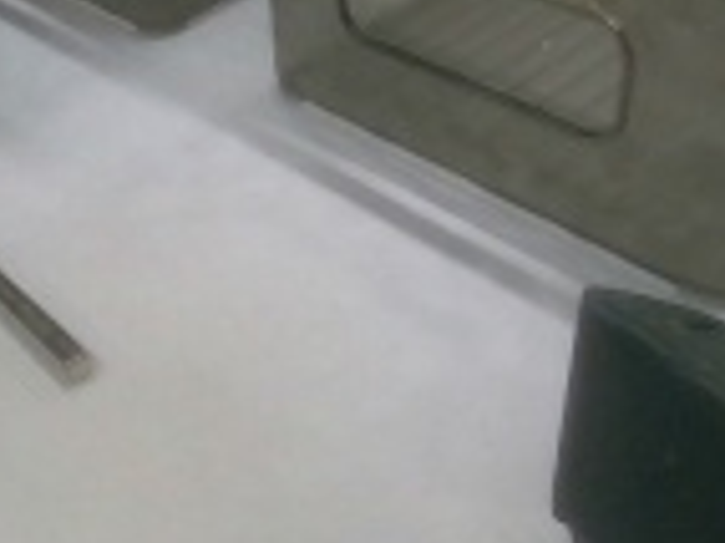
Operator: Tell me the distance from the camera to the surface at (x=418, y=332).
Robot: roughly 26.4 cm
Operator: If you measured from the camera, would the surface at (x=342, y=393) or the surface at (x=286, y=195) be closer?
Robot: the surface at (x=342, y=393)
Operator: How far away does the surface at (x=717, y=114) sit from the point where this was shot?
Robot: roughly 24.1 cm
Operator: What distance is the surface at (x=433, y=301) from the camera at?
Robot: roughly 27.2 cm
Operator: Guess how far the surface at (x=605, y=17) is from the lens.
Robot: roughly 24.4 cm
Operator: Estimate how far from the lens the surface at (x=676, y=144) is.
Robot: roughly 25.0 cm
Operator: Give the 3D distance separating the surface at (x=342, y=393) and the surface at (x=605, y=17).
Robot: roughly 9.6 cm
